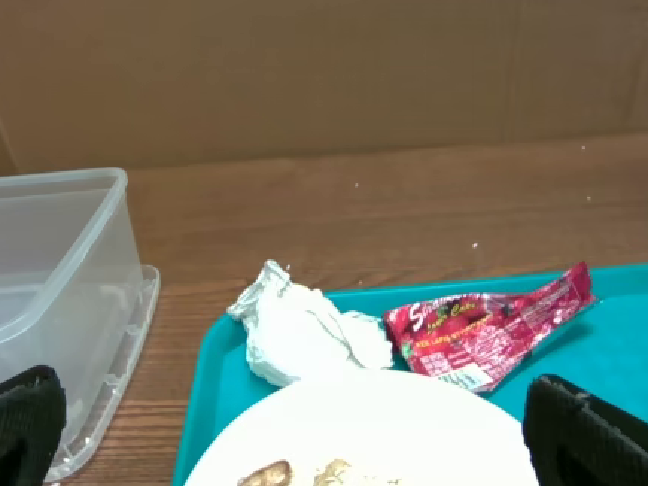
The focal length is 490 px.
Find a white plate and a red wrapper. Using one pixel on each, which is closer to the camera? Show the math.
White plate: pixel (399, 422), depth ≈ 25.5 cm
Red wrapper: pixel (465, 337), depth ≈ 30.7 cm
Depths: 25.5 < 30.7
Closer to the camera: white plate
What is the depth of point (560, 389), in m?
0.085
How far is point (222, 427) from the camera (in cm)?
28.0
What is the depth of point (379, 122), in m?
0.595
